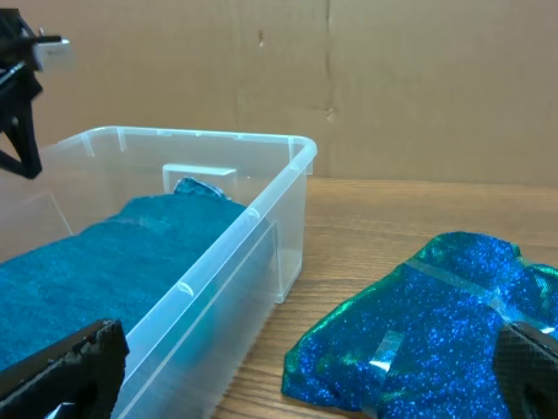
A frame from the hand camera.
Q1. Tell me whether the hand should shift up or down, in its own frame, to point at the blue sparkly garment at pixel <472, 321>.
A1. Down.

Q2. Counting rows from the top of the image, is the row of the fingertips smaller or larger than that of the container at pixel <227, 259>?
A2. Larger.

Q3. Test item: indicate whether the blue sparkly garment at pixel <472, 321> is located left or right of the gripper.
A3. Right.

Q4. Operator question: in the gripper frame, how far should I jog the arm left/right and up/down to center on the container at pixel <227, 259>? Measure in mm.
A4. Left: 49 millimeters and down: 60 millimeters.

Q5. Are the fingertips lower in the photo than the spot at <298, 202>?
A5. Yes.

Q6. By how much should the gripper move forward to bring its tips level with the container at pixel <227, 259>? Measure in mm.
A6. About 124 millimeters.

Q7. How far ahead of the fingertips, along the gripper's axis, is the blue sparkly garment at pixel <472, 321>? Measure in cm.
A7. About 15.1 centimeters.

